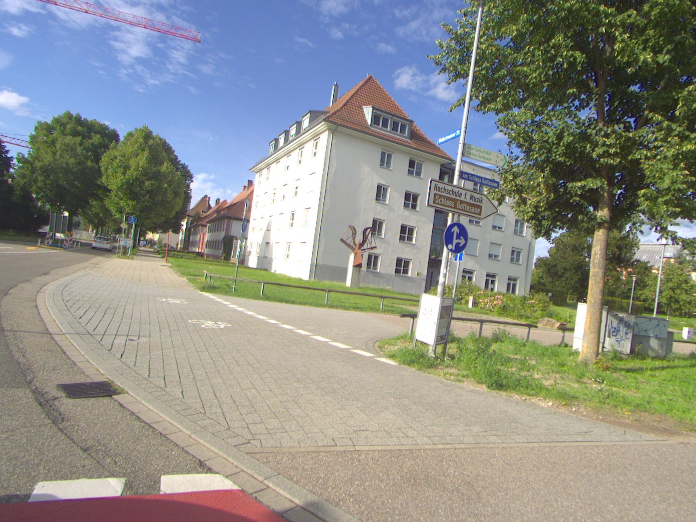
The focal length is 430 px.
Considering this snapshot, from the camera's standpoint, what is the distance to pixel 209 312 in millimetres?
11110

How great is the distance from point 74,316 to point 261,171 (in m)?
45.2

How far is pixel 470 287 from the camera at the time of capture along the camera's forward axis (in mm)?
30221

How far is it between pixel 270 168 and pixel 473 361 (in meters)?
43.6

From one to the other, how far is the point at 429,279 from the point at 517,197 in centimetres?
2777

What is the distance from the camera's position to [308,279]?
107 feet

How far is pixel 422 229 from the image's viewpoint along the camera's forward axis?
120ft

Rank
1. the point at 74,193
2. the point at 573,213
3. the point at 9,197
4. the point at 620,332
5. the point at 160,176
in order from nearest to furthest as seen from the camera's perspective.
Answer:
the point at 573,213, the point at 620,332, the point at 160,176, the point at 74,193, the point at 9,197

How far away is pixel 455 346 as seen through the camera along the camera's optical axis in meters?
10.5

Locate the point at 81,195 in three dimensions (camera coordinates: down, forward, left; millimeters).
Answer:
(-7923, 56500, 33294)

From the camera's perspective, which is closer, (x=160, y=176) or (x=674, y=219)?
(x=674, y=219)

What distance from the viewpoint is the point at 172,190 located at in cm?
3777

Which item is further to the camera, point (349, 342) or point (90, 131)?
point (90, 131)

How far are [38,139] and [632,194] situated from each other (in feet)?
233

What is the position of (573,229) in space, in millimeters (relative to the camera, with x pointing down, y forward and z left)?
(-733, 9952, -5407)

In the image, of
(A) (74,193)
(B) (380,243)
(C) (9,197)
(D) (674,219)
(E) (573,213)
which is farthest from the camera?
(C) (9,197)

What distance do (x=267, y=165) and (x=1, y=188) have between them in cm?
3865

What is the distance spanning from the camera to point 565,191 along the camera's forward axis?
30.3 feet

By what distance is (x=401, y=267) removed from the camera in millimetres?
38860

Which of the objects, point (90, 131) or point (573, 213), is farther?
point (90, 131)

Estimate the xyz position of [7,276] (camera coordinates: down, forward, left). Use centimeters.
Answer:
(48, 1379, 1034)

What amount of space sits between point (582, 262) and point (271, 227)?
48.9 metres

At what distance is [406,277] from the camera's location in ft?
118
